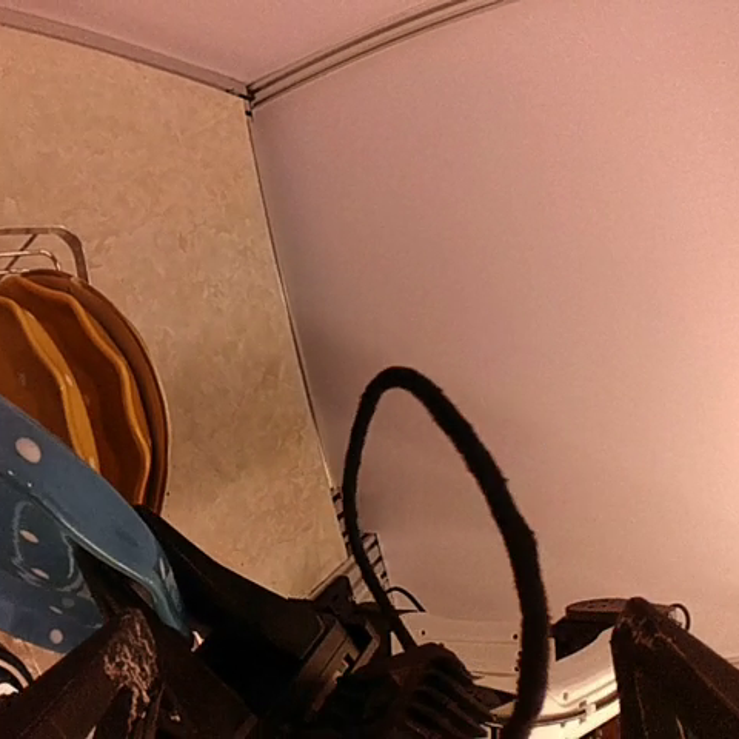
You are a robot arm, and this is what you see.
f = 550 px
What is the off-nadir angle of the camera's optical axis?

Approx. 63°.

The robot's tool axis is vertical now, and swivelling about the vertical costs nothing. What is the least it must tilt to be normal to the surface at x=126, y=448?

Approx. 54°.

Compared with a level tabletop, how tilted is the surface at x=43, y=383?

Approx. 68°.

